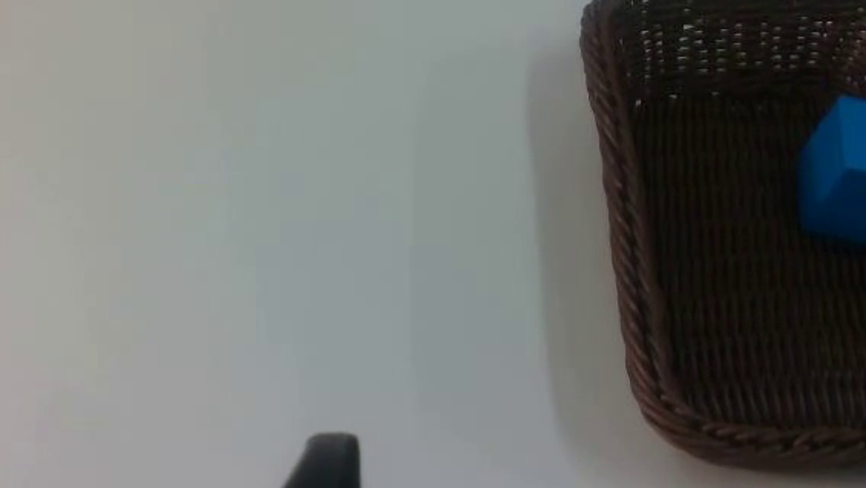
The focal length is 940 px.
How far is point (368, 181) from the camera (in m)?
0.534
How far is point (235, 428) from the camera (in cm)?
43.7
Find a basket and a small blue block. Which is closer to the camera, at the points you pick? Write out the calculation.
Basket: at (713, 75), depth ≈ 55.2 cm
Small blue block: at (833, 174), depth ≈ 45.6 cm
Depths: 45.6 < 55.2
Closer to the camera: small blue block
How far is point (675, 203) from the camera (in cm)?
50.5
